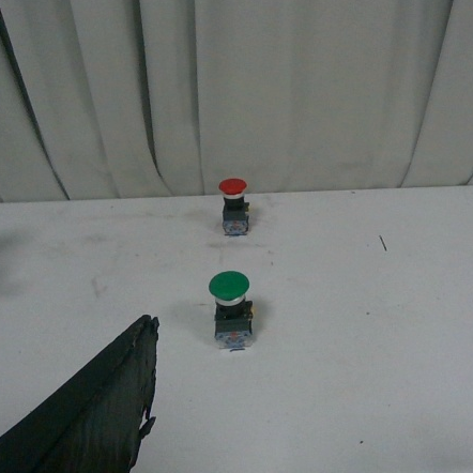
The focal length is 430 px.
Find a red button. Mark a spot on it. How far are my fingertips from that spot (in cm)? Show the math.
Where the fingertips would meet: at (313, 317), depth ≈ 10.0 cm
Red button: at (230, 186), depth ≈ 58.5 cm
Ahead = object depth - fingertip depth = 58.5 - 10.0 = 48.5 cm
Right of the fingertips ≈ -7.5 cm
Down from the fingertips ≈ -7.0 cm
Straight-line distance = sqrt(ahead^2 + right^2 + down^2) = sqrt(48.5^2 + (-7.5)^2 + (-7.0)^2) = 49.6 cm
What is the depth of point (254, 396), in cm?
38.8
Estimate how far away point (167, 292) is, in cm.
51.3
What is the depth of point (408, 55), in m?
0.597
